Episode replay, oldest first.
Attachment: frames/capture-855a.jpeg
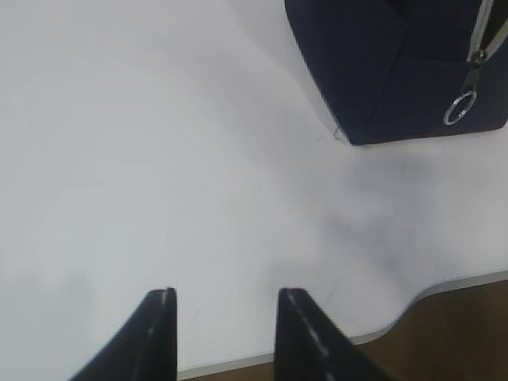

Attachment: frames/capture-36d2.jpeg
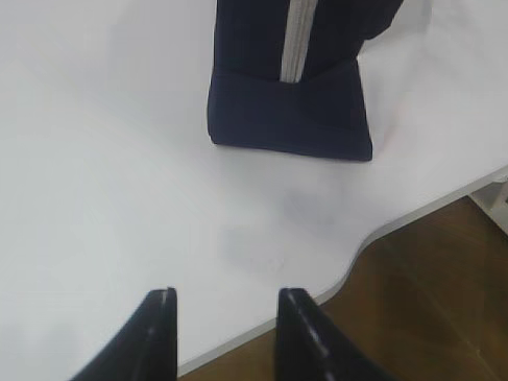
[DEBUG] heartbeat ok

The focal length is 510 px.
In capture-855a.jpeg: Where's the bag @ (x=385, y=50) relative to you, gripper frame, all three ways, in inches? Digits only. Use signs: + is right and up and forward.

4.8, 1.4, 11.8

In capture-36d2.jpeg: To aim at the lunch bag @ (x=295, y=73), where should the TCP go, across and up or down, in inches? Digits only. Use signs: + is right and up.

2.0, 1.0

